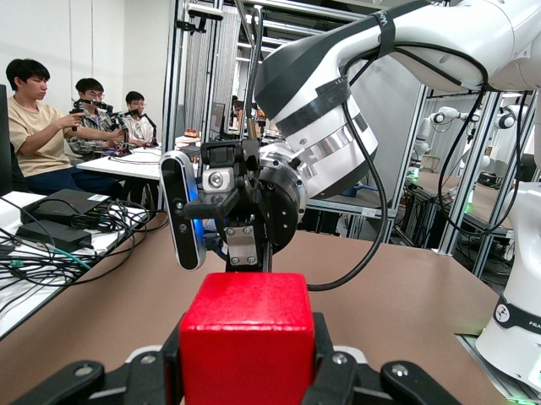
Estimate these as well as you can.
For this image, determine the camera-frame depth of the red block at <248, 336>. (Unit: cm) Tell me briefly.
Estimated at 11.6 centimeters.
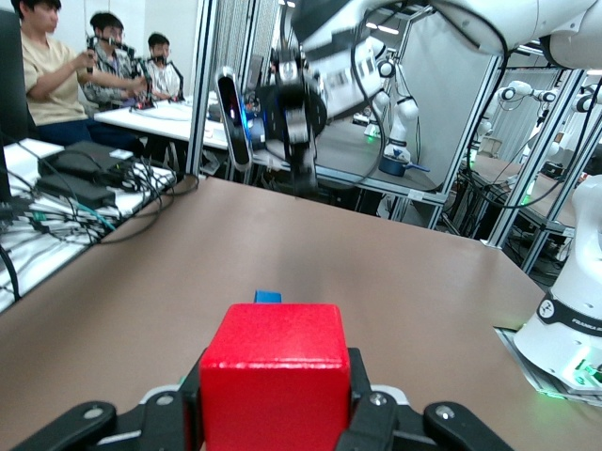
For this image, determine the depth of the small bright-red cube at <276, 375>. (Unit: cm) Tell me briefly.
Estimated at 11.7 centimeters.
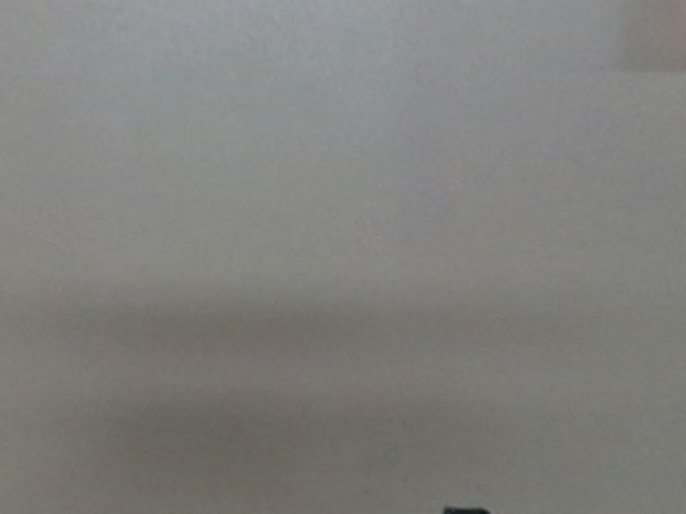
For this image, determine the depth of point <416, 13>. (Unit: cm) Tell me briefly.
Estimated at 56.9 centimeters.
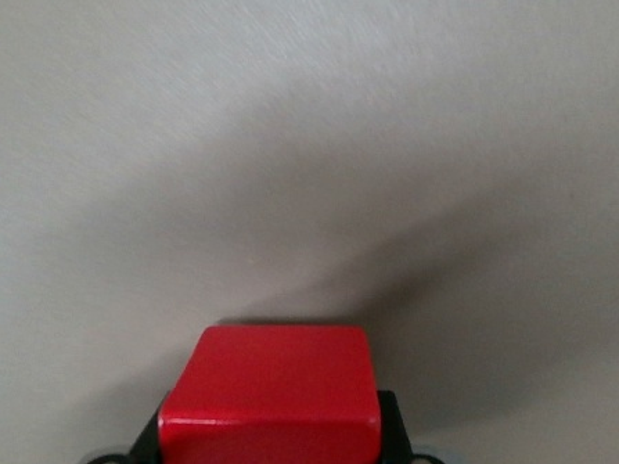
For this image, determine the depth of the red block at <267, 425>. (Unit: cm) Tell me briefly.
Estimated at 11.9 centimeters.
